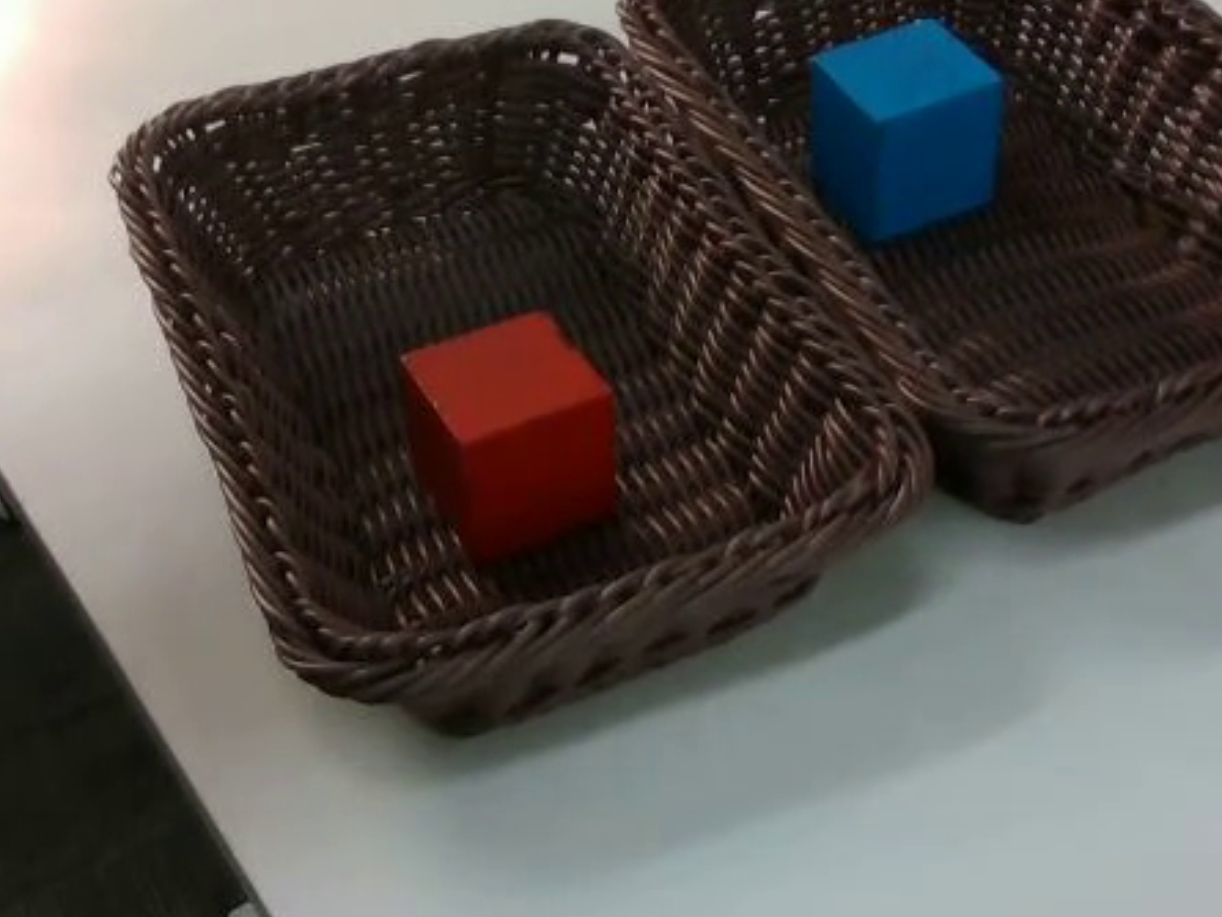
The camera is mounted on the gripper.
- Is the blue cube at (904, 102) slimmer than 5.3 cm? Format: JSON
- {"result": false}
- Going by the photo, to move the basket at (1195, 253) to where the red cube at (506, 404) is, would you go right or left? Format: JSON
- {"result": "left"}
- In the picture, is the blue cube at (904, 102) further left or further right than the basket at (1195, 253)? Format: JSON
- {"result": "left"}
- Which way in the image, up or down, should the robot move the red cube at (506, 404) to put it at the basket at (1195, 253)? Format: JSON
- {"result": "up"}
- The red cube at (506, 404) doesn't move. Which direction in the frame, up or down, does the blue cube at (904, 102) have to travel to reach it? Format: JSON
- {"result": "down"}
